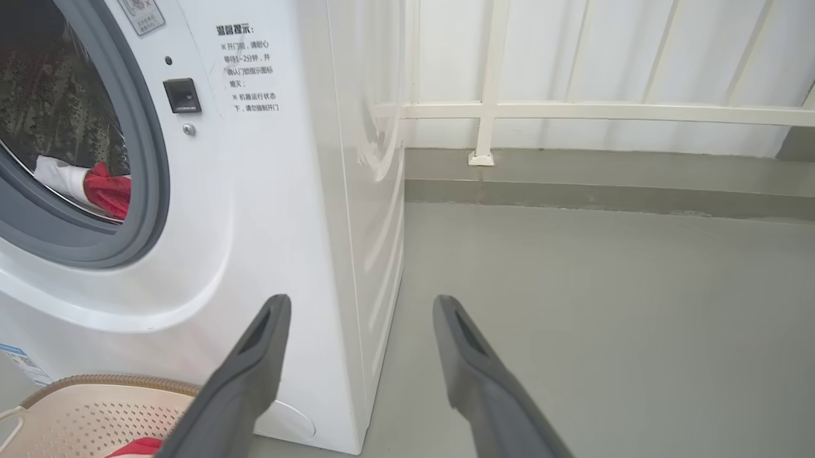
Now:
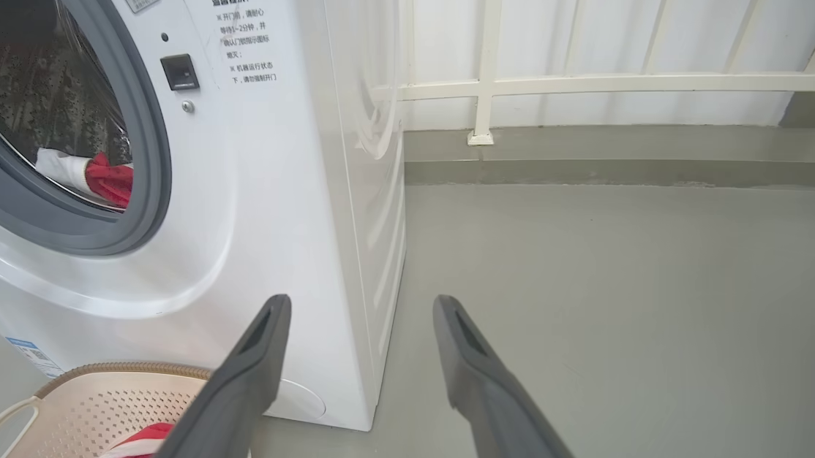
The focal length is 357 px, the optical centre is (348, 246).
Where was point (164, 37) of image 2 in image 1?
[168, 61]
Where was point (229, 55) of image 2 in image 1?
[232, 83]
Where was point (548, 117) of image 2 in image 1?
[549, 140]
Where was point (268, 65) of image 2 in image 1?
[271, 96]
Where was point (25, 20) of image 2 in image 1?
[33, 27]
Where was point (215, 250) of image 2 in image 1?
[210, 269]
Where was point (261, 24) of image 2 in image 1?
[265, 56]
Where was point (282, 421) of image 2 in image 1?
[271, 441]
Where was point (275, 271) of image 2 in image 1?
[270, 287]
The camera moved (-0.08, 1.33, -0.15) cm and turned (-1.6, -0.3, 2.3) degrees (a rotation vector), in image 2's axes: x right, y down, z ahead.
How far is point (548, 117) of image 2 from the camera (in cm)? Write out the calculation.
Same point in image 1: (549, 140)
Lens distortion: small
Corrected for the turn = (549, 140) rotated by (1.6, 0.3, -2.3) degrees = (549, 121)
Shift in y = 121 - 117 = 4 px, too small to triangulate
Depth by eye ≈ 101.6 cm
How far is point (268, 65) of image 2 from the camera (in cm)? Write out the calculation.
Same point in image 1: (271, 96)
Lens distortion: small
Corrected for the turn = (271, 96) rotated by (1.6, 0.3, -2.3) degrees = (266, 88)
Shift in y = 88 - 65 = 23 px
Pixels from centre = 88 - 246 = -158 px
Depth = (focal length × move down - pixels from centre × move ahead) / shift = (357 × 1.33 - (-158) × (-0.15)) / 23 = (474.81 - 23.7) / 23 = 451.11 / 23 = 19.6 cm
